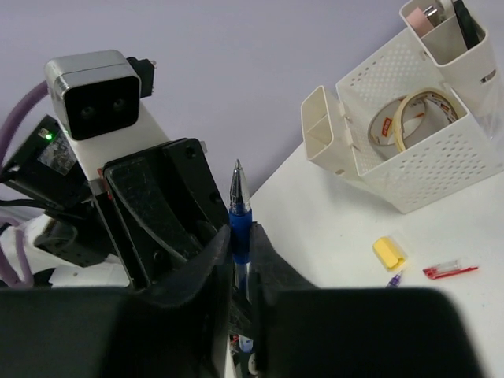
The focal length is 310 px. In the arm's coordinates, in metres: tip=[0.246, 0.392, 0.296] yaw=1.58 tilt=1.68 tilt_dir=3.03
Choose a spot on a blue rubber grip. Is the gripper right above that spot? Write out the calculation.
Blue rubber grip: at (239, 224)
Spot straight below the gripper: (467, 372)
Error right in the picture ≈ 0.007 m, after correcting for the viewing angle (in raw pixels, the point is left of the landing spot)
Error up in the picture ≈ -0.005 m, after correcting for the viewing angle (in raw pixels, the point is above the landing spot)
Picture right, in the arm's axes = (cos(yaw), sin(yaw)) = (cos(1.58), sin(1.58)) = (-0.009, 1.000)
Picture up, in the arm's axes = (-sin(yaw), cos(yaw)) = (-1.000, -0.009)
Move = error right × picture right + error up × picture up = 0.007 × (-0.009, 1.000) + (-0.005) × (-1.000, -0.009) = (0.005, 0.007) m
Target = tip + move = (0.246, 0.392) + (0.005, 0.007) = (0.251, 0.399) m
Length of the move = √(0.005² + 0.007²) = 0.009 m
Lined up (within 0.02 m)? 0.009 < 0.02, so yes
